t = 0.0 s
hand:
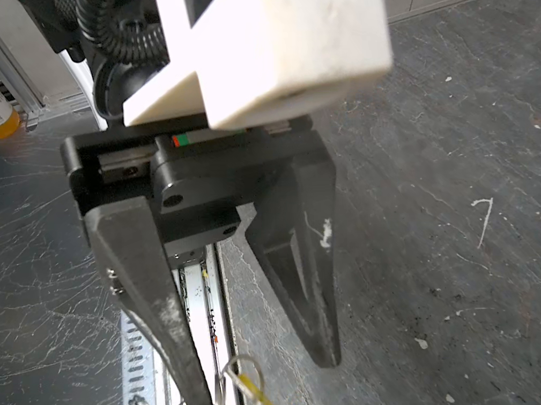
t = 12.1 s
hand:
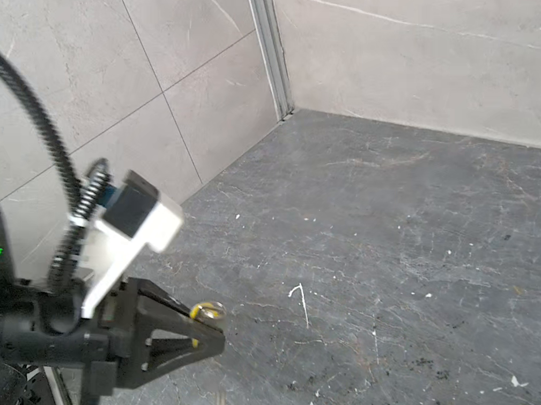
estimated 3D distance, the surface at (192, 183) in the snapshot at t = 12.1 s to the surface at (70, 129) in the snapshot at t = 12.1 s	28.8 centimeters
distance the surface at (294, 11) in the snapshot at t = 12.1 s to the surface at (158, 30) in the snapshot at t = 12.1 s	28.7 centimeters
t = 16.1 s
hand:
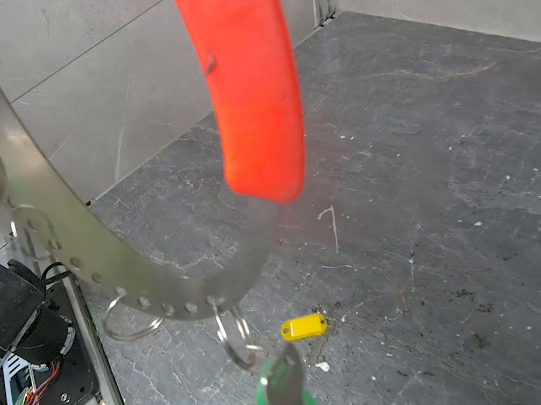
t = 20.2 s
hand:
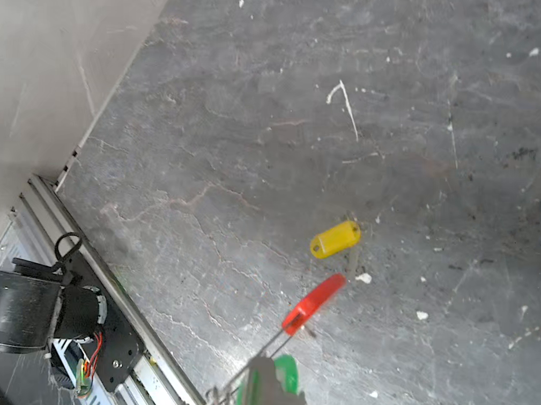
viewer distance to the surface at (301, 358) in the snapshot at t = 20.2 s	32.8 centimeters
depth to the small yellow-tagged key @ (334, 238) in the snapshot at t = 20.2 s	34.8 centimeters
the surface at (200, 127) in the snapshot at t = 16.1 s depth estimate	68.8 centimeters
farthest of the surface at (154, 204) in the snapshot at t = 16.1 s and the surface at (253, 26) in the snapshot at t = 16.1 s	the surface at (154, 204) in the snapshot at t = 16.1 s
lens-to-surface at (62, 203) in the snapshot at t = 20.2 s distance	55.9 centimeters
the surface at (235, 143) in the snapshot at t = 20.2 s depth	43.9 centimeters
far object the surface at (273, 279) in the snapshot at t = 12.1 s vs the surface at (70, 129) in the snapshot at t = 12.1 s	the surface at (70, 129) in the snapshot at t = 12.1 s
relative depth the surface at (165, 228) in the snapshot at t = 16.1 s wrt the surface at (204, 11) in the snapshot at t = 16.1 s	46.8 centimeters
